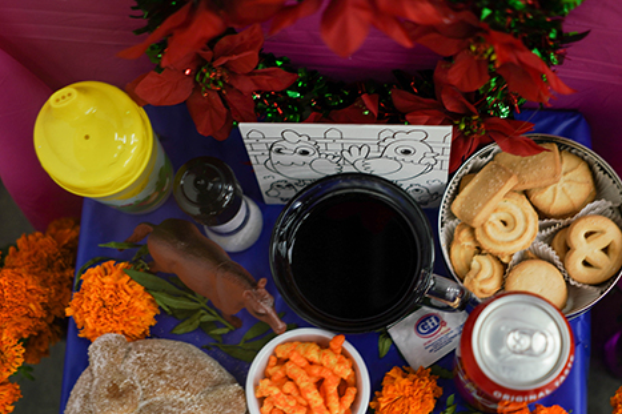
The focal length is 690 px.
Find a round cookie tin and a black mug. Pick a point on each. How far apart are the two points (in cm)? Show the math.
Round cookie tin: pixel (549, 226), depth ≈ 46.3 cm
Black mug: pixel (357, 254), depth ≈ 44.1 cm
Gap in the image plane ≈ 13.1 cm
Depth gap = 46.3 - 44.1 = 2.2 cm
Distance = √(gap in the image plane² + depth gap²) = √(13.1² + 2.2²) = 13.3 cm
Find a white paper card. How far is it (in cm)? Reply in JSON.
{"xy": [349, 155], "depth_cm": 44.5}
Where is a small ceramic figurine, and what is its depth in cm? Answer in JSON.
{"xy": [207, 270], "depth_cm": 47.1}
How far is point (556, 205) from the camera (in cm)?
45.4
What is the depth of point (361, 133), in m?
0.420
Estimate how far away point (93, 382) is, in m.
0.455
